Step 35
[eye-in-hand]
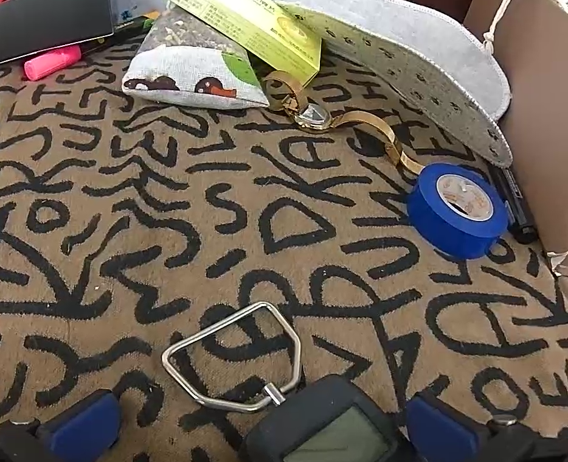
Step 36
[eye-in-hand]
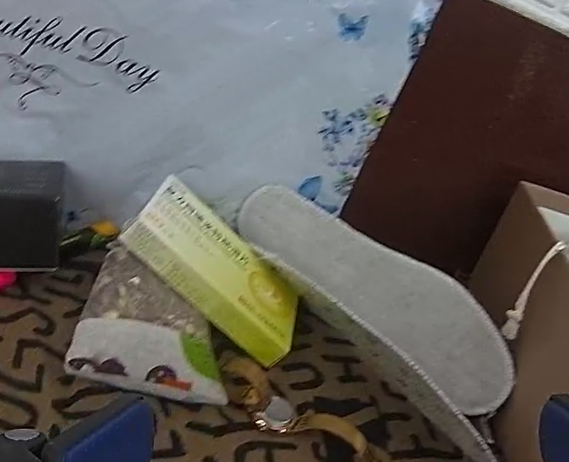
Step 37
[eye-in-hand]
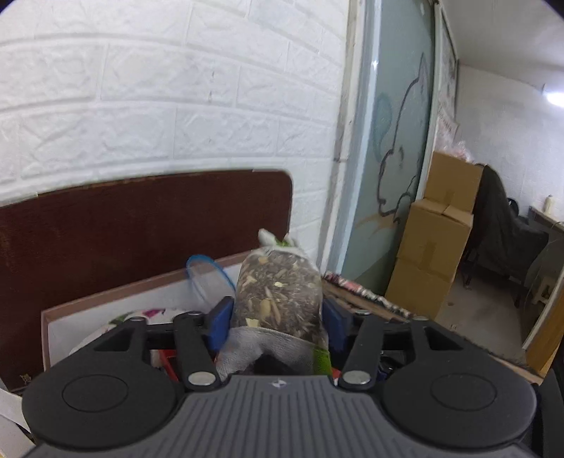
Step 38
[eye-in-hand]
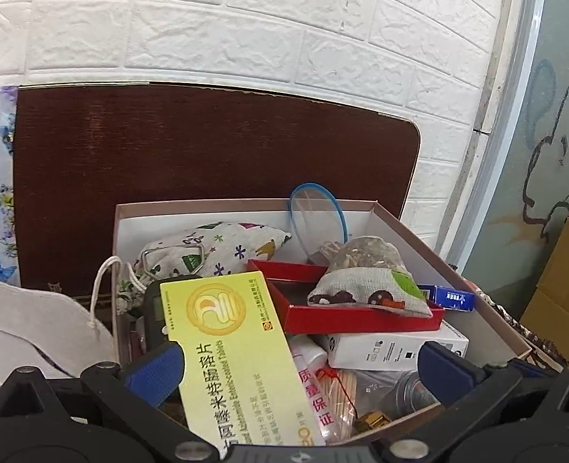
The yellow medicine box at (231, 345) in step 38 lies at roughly 19.4cm from the camera.
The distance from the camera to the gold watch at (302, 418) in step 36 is 33.6cm.
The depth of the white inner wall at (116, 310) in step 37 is 23.6cm.
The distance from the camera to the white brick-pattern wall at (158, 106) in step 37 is 25.8cm.
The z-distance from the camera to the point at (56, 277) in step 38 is 33.2cm.
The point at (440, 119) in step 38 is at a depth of 54.8cm.
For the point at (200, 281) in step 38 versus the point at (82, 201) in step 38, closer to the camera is the point at (200, 281) in step 38.
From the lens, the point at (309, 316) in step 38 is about 22.2cm away.
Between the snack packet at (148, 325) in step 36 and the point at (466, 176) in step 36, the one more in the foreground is the snack packet at (148, 325) in step 36.
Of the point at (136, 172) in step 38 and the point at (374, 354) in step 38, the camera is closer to the point at (374, 354) in step 38.
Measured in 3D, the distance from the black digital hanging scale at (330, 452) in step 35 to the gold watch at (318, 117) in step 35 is 20.6cm.
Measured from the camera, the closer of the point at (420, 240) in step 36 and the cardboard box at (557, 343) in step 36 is the cardboard box at (557, 343) in step 36.
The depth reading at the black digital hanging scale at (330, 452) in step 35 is 12.8cm.
